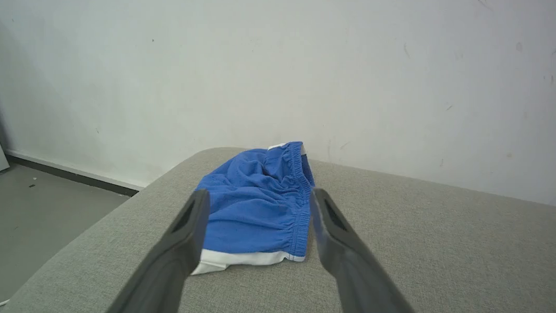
Query: Let me know whether the spot at pixel 244,141 is farther from the camera than 160 cm.
Result: no
Query: Does the garment located at 255,207 fall at a range of less than 10 cm from the camera?
Result: no
Query: Checking: how far is the spot at pixel 183,41 from my camera right now, in centimeters? Digits only.
Result: 67.2
Query: Is the distance from the camera to the spot at pixel 469,148 smaller than the distance from the camera to the spot at pixel 155,138?
Result: yes
